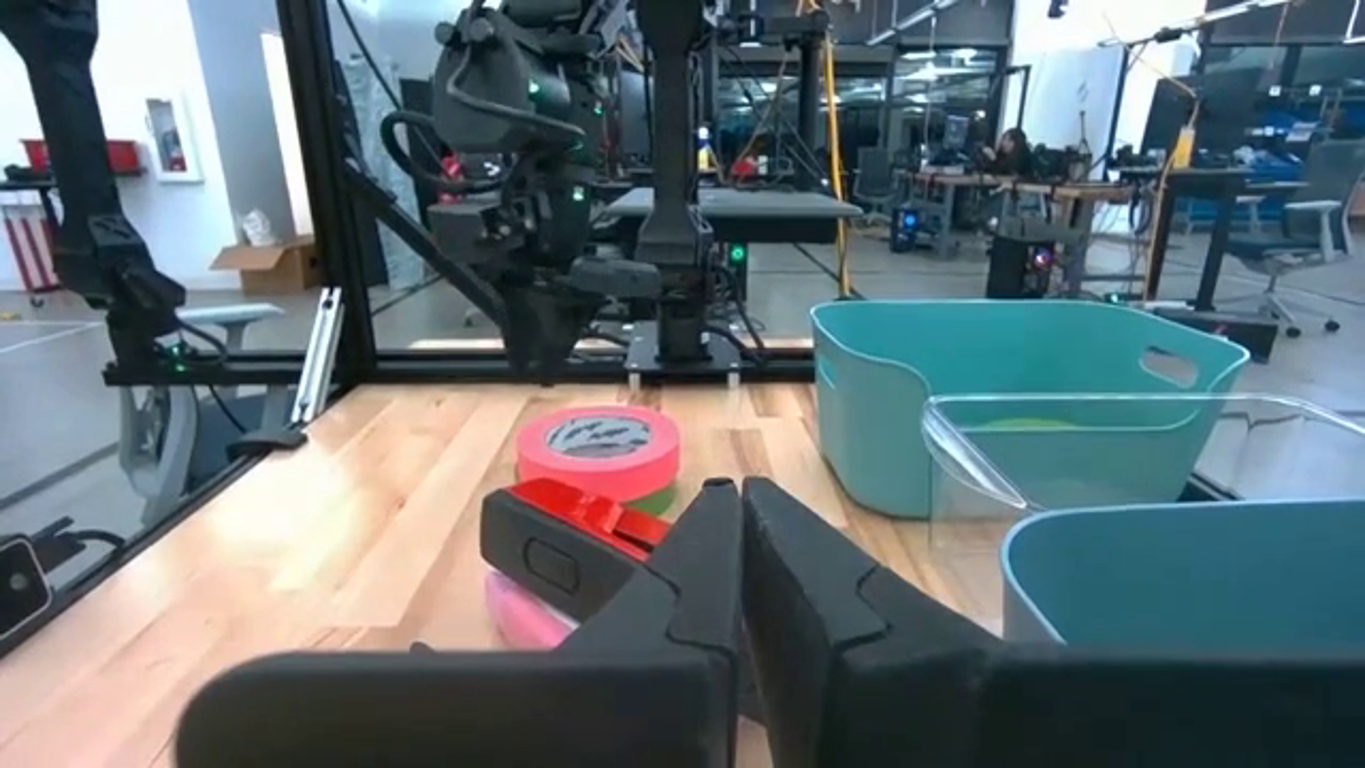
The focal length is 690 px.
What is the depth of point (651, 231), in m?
0.712
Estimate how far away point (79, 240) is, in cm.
69.3
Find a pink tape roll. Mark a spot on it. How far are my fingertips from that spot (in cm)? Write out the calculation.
Where the fingertips would meet: at (745, 507), depth ≈ 10.9 cm
Pink tape roll: at (604, 446), depth ≈ 49.3 cm
Forward = object depth - fingertip depth = 49.3 - 10.9 = 38.4 cm
Right of the fingertips ≈ -6.3 cm
Down from the fingertips ≈ 2.2 cm
Distance = √(forward² + right² + down²) = √(38.4² + (-6.3)² + 2.2²) = 39.0 cm
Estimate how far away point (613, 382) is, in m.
0.777
